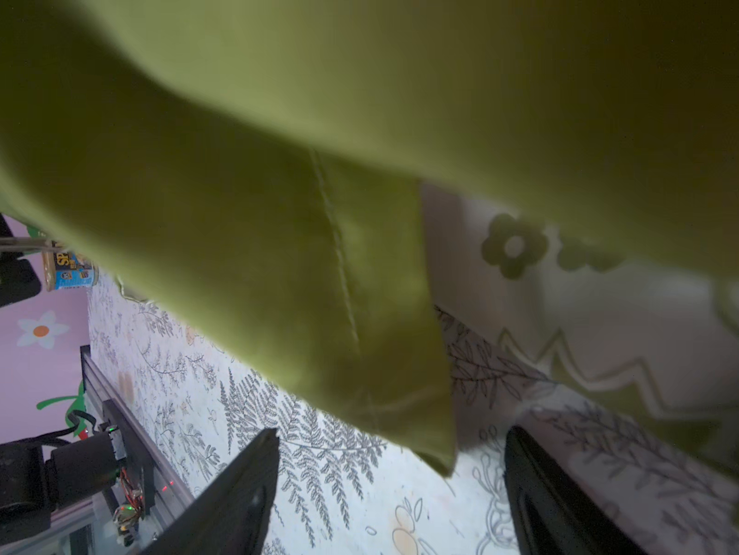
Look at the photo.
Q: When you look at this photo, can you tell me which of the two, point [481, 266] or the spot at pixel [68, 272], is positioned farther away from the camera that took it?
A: the spot at pixel [68, 272]
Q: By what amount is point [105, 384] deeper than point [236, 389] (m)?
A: 0.303 meters
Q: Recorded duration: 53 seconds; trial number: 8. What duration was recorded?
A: The recorded duration was 53 seconds.
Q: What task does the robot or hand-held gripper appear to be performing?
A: Handling a piece of cloth
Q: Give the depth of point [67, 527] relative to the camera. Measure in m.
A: 0.378 meters
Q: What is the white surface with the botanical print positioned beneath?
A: The white printed surface is beneath the green fabric.
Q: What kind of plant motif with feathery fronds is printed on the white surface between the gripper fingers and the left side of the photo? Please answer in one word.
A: Fern
